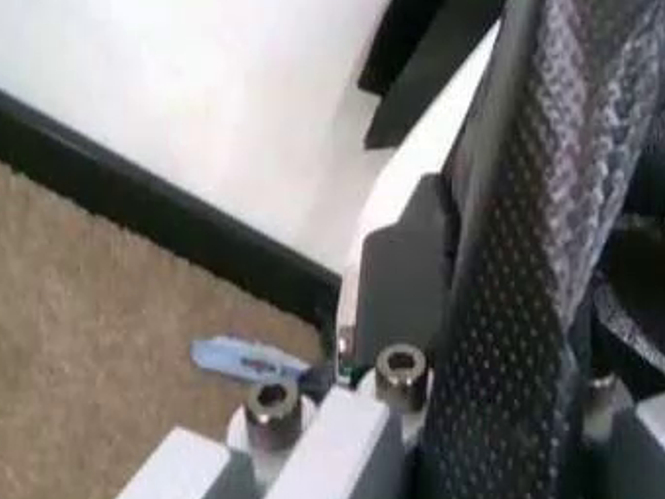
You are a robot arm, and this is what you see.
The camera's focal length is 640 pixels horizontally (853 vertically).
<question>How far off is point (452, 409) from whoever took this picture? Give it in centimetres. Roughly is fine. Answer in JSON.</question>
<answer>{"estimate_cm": 9}</answer>
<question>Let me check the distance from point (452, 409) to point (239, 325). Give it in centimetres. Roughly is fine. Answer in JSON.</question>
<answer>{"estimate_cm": 47}</answer>
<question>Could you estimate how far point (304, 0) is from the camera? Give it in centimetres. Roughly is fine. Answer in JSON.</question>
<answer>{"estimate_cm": 40}</answer>
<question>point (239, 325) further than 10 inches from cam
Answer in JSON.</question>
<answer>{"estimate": true}</answer>
